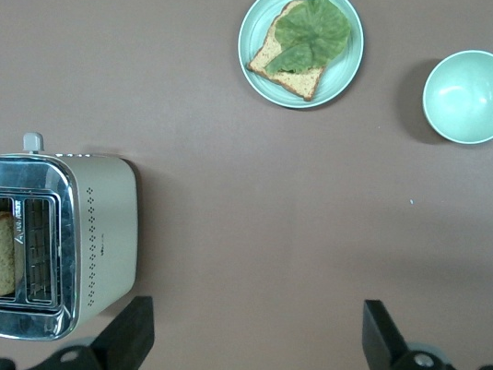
1. How far must the fingertips go to be at the toaster at (67,244)? Round it. Say it as you would aloud.
Sixteen inches
